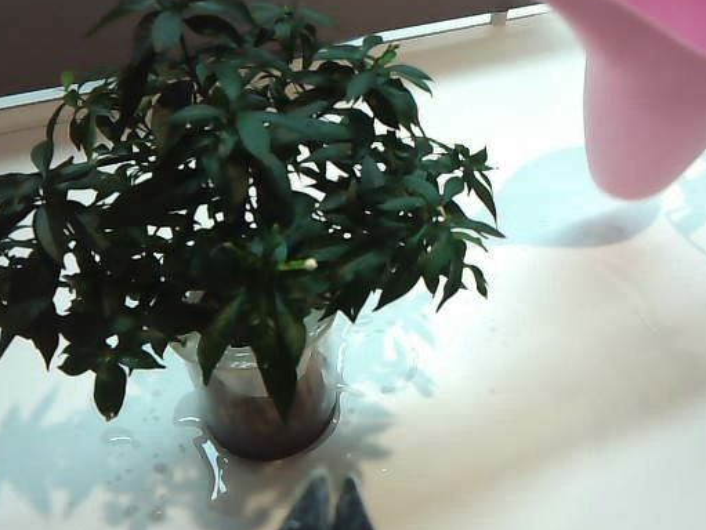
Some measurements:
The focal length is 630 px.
### Let me know whether the point at (652, 61) is farther from the camera than 10 inches.
Options: Yes | No
Yes

### Please tell me the depth of the point at (459, 21) as seen from the camera.
Options: 23.8 inches | 50.4 inches | 34.6 inches | 73.3 inches
34.6 inches

### What's the depth to the point at (607, 289)?
Options: 13.8 inches | 22.2 inches | 8.5 inches
22.2 inches

### At what distance from the camera does the point at (55, 392) appear?
Options: 42.6 inches | 20.0 inches | 9.4 inches | 91.0 inches
20.0 inches

### Please tell me the depth of the point at (299, 50) as seen from the camera.
Options: 11.5 inches | 5.8 inches
11.5 inches

### How much deeper does the point at (514, 246) sit in the image than the point at (84, 222)?
Options: 25.5 inches | 6.8 inches | 13.2 inches | 3.5 inches
13.2 inches

### From the point at (84, 222), how far is the point at (607, 289)?
Options: 18.0 inches | 10.1 inches
18.0 inches

